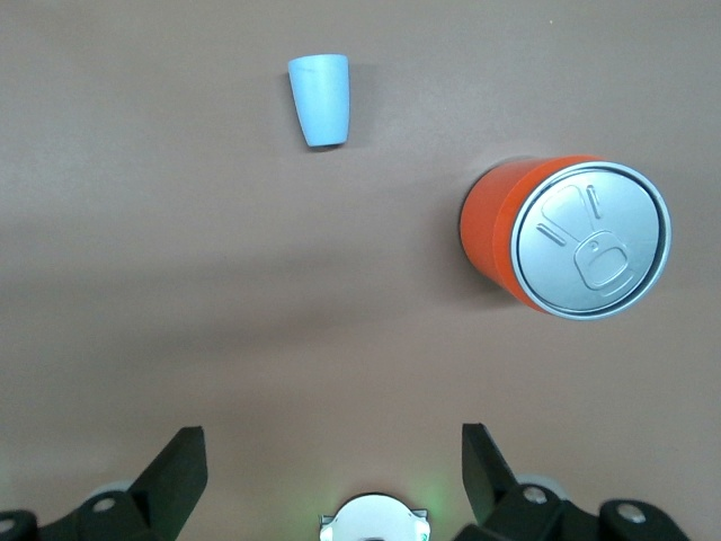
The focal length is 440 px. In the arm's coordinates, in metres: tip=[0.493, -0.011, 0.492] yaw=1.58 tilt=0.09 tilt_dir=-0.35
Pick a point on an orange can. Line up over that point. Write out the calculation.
Orange can: at (569, 231)
Where the gripper would land: (362, 246)
Error right in the picture ≈ 0.214 m
Error up in the picture ≈ 0.043 m
Picture right, in the arm's axes = (cos(yaw), sin(yaw)) = (cos(1.58), sin(1.58)) = (-0.009, 1.000)
Picture up, in the arm's axes = (-sin(yaw), cos(yaw)) = (-1.000, -0.009)
Move = error right · picture right + error up · picture up = 0.214 · (-0.009, 1.000) + 0.043 · (-1.000, -0.009) = (-0.045, 0.214) m
New position = tip + move = (0.493, -0.011) + (-0.045, 0.214) = (0.448, 0.203) m
Distance to move = √((-0.045)² + 0.214²) = 0.219 m
Lined up before the move (within 0.02 m)? 0.219 ≥ 0.02, so no
